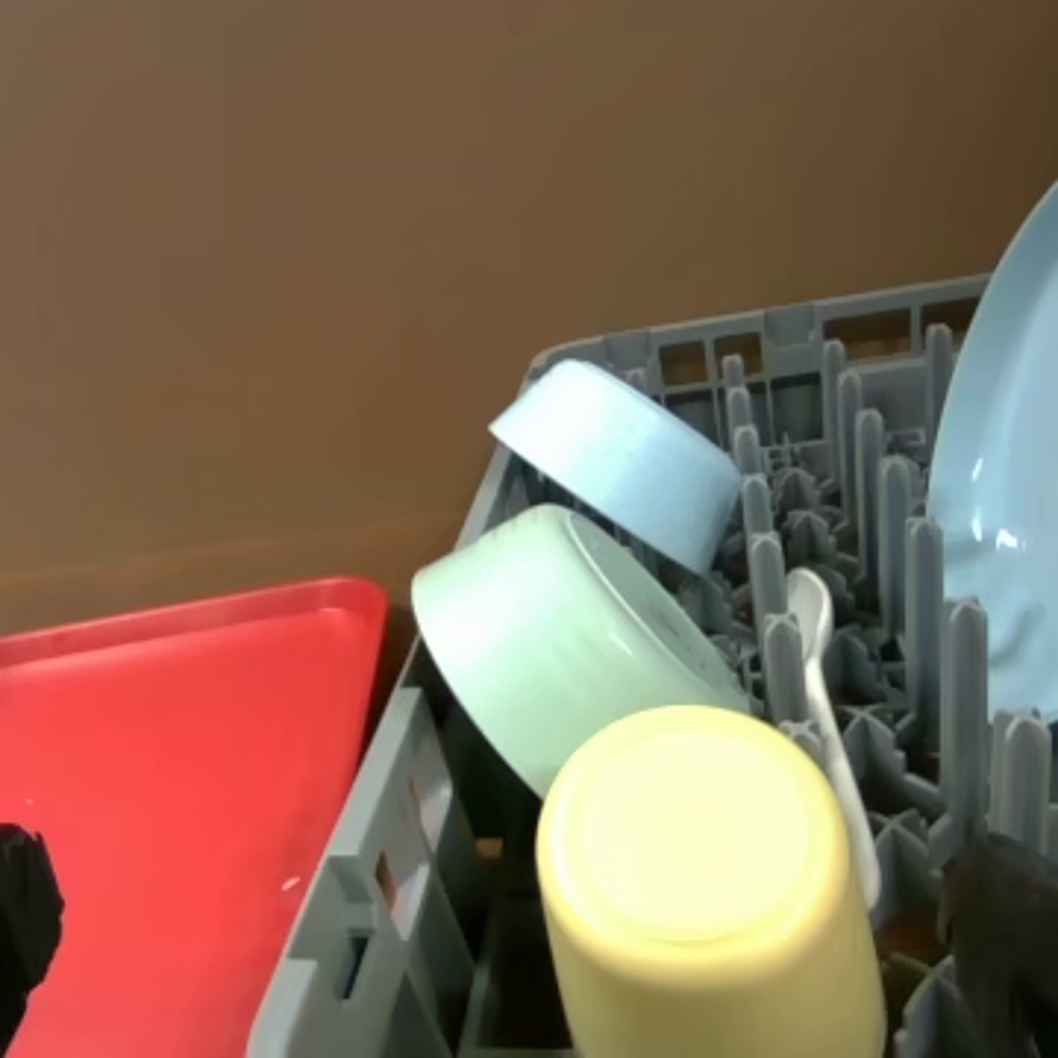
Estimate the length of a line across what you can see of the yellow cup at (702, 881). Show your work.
Real size ≈ 5.4 cm
Edge pixels: (542, 881), (856, 881)
Apparent size = 856 - 542 = 314 px
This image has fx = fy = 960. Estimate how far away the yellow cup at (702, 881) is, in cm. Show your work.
Distance from the camera = focal length · real size / apparent size = 960 · 5.4 / 314 = 16.5 cm
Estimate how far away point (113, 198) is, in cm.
57.5
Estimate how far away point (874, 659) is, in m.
0.378
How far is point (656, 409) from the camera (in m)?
0.384
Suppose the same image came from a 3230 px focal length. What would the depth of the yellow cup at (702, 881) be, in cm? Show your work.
Distance from the camera = focal length · real size / apparent size = 3230 · 5.4 / 314 = 55.5 cm
